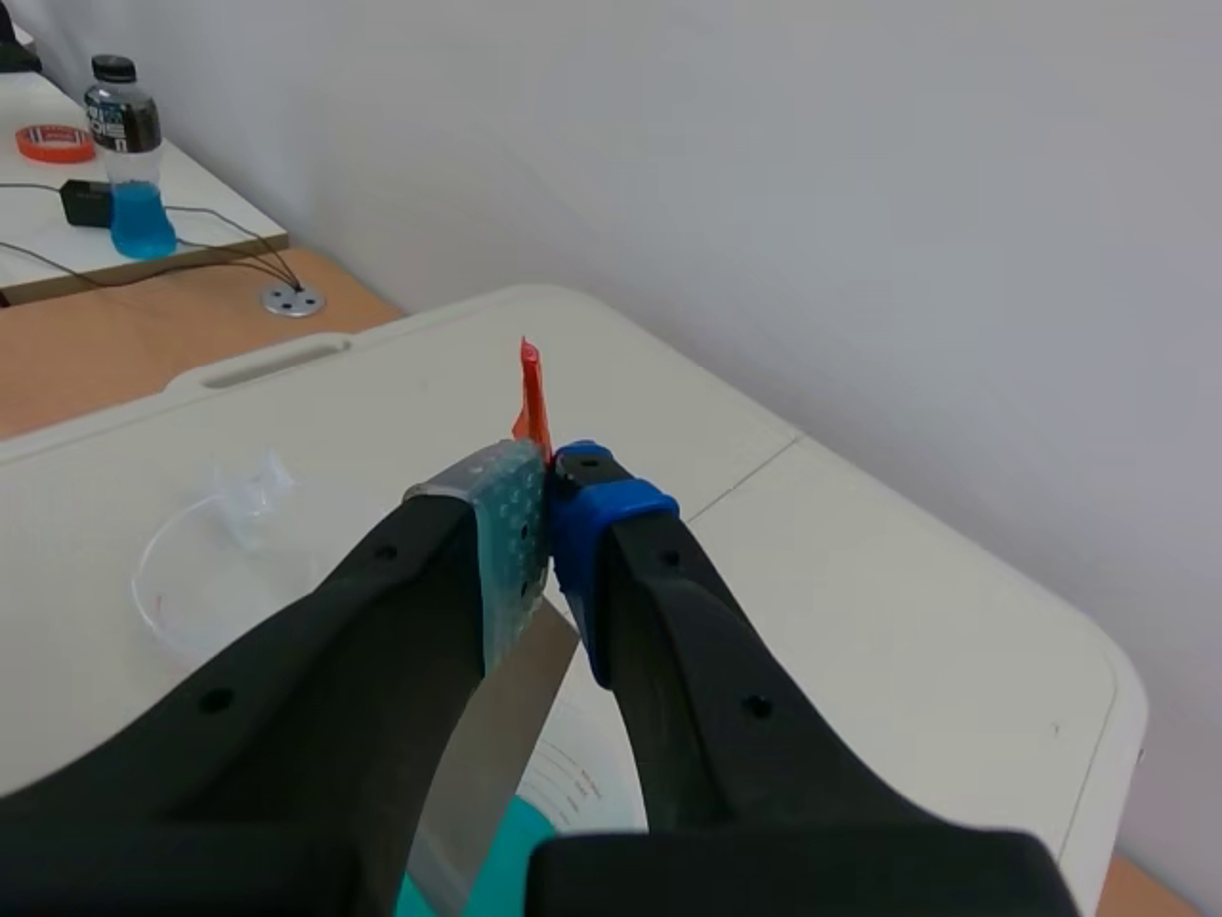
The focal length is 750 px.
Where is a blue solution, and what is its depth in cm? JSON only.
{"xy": [142, 234], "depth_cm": 90.1}
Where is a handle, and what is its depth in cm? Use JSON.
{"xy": [226, 373], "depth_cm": 49.1}
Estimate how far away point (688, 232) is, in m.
0.655
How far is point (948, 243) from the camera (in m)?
0.528
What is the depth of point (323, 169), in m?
0.947
